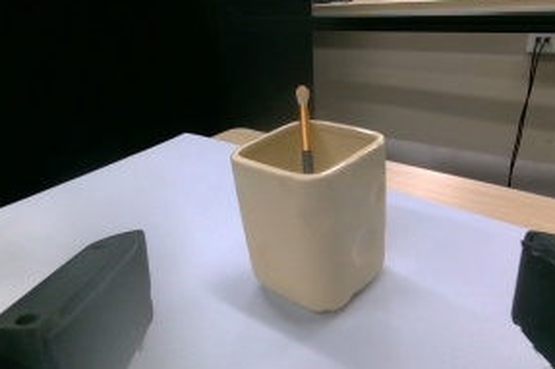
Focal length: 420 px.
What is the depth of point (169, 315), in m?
0.312
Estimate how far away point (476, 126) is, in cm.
143.6
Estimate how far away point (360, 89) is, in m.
1.663
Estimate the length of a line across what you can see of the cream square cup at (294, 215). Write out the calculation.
Actual size ≈ 9.6 cm
Opposite edges: (242, 215), (383, 215)
Size in the image = 383 - 242 = 141 px
